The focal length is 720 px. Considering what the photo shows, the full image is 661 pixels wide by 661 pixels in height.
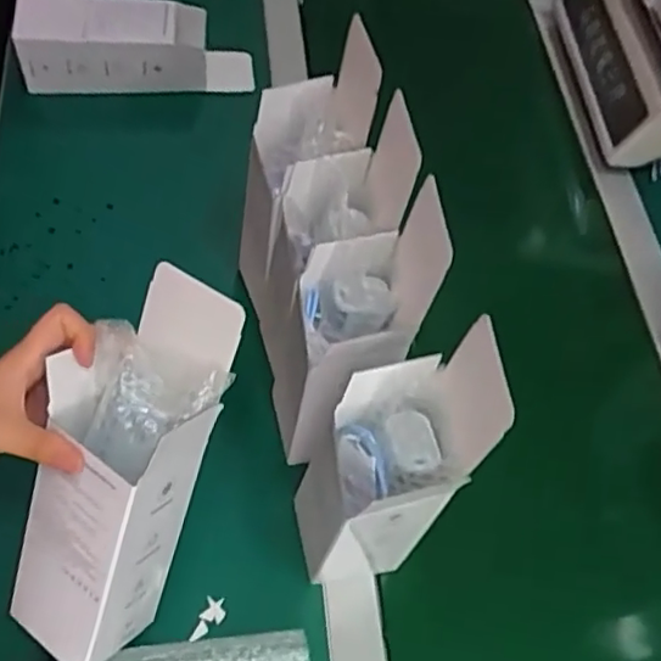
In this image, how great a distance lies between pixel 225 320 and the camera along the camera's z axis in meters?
0.401

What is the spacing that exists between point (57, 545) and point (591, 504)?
2.367ft

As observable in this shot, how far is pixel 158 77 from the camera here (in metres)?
0.800

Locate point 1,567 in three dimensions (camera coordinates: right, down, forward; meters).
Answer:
(-0.244, 0.176, 0.495)

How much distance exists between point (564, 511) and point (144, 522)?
716 millimetres

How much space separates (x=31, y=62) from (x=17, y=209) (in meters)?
0.163

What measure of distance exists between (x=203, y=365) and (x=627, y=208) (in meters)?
0.591

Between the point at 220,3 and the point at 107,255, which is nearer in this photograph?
the point at 107,255

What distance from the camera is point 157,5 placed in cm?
78.8

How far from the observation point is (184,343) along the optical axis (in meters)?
0.408

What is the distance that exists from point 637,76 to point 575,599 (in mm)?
587

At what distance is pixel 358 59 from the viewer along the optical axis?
551mm

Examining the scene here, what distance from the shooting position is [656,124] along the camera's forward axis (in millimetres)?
787

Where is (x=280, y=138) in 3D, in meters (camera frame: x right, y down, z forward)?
(-0.041, -0.142, 0.570)

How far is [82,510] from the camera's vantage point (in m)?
0.388

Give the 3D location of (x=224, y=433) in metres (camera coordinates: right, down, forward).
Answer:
(-0.099, 0.097, 0.644)

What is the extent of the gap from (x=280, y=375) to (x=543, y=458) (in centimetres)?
53.1

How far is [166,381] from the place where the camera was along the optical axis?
406 mm

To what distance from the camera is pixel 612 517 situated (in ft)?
2.905
